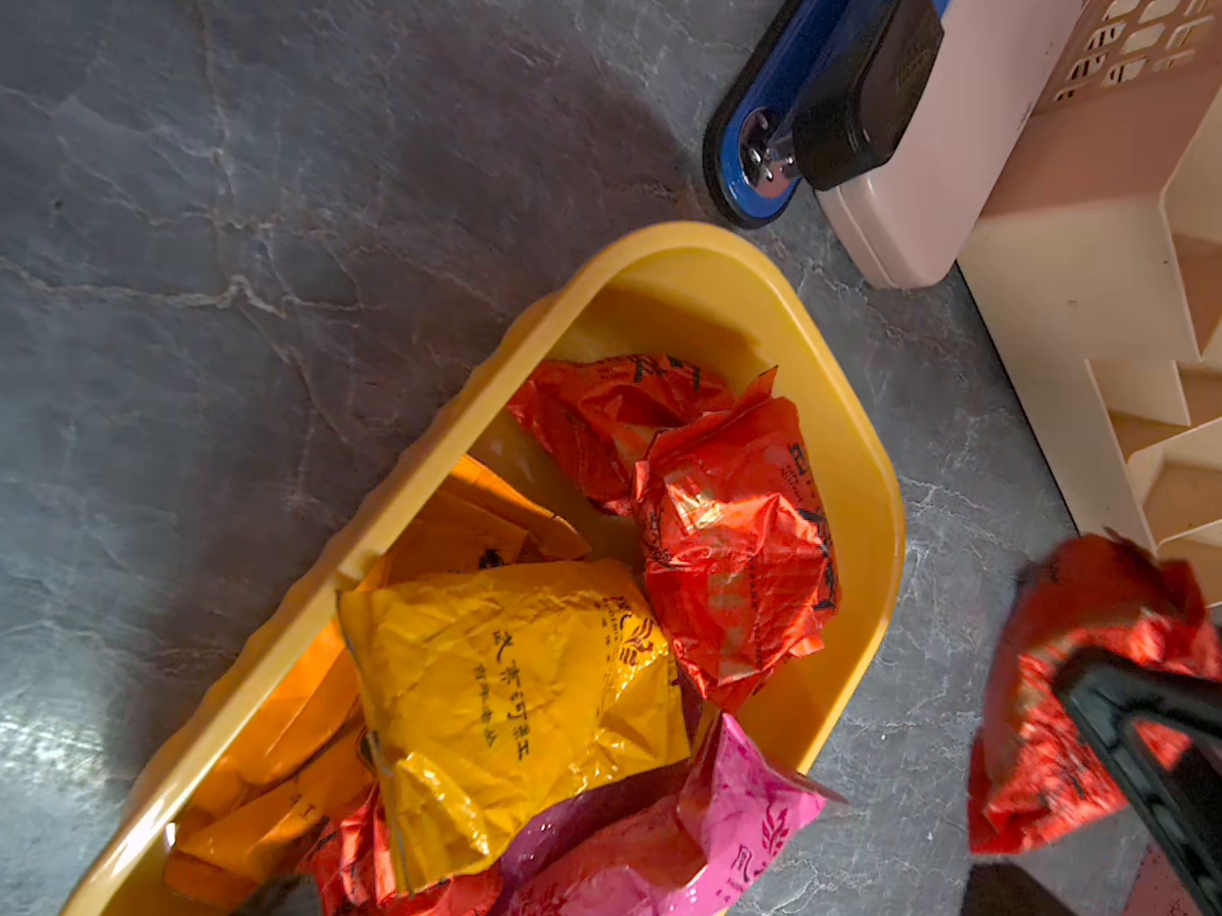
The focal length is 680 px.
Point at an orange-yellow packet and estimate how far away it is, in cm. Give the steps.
Location: (520, 676)
Edge pixels: (491, 569), (544, 808)
Size in the image = sqrt((544 - 491)^2 + (808 - 569)^2) = 245 px
Physical size: about 5.2 cm
Distance from the camera = focal length * physical size / size in the image = 680 * 5.2 / 245 = 14.4 cm
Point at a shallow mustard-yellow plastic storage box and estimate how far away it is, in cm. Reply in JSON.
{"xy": [681, 290], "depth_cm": 20.4}
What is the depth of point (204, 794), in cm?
18.4
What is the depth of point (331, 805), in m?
0.178
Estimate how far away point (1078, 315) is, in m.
0.308
